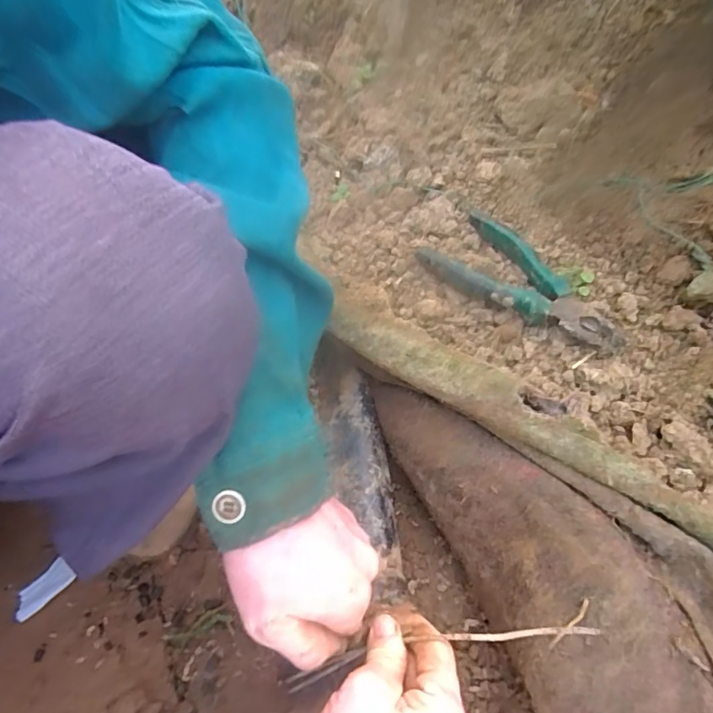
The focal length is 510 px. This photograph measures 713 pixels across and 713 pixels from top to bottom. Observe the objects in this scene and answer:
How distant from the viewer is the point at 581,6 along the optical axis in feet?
2.194

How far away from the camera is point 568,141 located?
0.559 m

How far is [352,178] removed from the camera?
595mm

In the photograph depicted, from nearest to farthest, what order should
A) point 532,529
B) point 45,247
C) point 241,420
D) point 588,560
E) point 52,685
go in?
point 45,247
point 241,420
point 588,560
point 532,529
point 52,685

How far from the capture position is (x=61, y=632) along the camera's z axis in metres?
0.416

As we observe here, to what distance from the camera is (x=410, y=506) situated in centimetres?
46.1

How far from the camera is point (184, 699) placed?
391mm

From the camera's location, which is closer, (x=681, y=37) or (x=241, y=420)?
(x=241, y=420)

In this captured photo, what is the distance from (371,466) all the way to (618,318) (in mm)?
246

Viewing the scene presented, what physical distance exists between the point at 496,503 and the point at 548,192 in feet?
1.084

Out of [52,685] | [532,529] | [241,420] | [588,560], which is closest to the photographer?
[241,420]

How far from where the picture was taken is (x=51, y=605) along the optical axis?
426mm

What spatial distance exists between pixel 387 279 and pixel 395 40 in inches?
16.81

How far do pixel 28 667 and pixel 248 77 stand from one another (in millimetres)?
465

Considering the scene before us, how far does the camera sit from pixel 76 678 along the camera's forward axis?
0.403 meters

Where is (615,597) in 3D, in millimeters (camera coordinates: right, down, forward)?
(142, 132, 280)

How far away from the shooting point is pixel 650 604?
277mm

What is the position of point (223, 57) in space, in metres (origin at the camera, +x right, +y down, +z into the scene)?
(-0.066, -0.150, 0.256)

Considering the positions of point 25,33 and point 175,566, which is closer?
point 25,33

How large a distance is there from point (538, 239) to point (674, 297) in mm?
128

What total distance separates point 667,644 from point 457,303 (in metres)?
0.297

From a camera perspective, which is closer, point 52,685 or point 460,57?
point 52,685

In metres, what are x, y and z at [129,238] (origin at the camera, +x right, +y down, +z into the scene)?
(-0.067, -0.035, 0.151)
